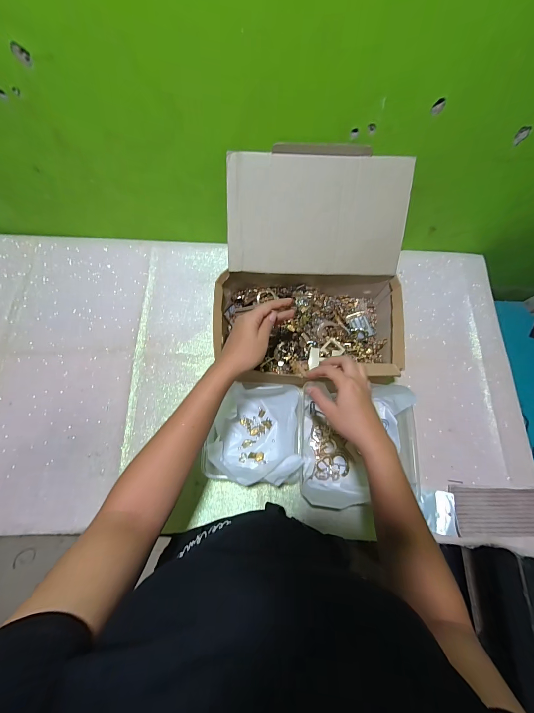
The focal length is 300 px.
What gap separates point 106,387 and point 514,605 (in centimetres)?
95.2

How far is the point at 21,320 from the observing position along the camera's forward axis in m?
0.634

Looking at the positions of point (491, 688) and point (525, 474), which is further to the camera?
point (525, 474)

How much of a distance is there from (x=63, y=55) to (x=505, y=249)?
902mm

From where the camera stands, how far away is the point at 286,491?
21.33 inches

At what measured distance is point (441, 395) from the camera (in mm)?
610

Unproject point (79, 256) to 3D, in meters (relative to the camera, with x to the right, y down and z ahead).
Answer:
(-0.426, -0.227, 0.684)

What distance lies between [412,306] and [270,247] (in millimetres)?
357

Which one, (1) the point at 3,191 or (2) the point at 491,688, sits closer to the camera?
(2) the point at 491,688

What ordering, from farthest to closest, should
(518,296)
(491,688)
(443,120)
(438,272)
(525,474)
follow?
1. (518,296)
2. (438,272)
3. (525,474)
4. (443,120)
5. (491,688)

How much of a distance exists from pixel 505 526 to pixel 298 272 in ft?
1.892

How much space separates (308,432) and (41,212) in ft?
2.345

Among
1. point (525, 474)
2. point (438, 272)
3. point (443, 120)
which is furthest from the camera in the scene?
point (438, 272)

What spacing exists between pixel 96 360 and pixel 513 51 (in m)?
0.810

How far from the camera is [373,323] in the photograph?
649 millimetres

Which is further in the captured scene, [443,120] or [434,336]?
[434,336]

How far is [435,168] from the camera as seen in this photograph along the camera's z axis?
541 millimetres

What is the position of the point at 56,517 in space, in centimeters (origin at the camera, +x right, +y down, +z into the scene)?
(-35.8, 27.3, 51.0)

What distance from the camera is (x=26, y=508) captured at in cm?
51.1

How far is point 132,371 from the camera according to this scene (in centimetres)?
60.4

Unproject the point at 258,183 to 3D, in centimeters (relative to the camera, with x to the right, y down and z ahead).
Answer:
(-1.5, -29.8, 51.7)

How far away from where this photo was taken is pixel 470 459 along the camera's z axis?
0.565m

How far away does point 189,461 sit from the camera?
36.0 cm
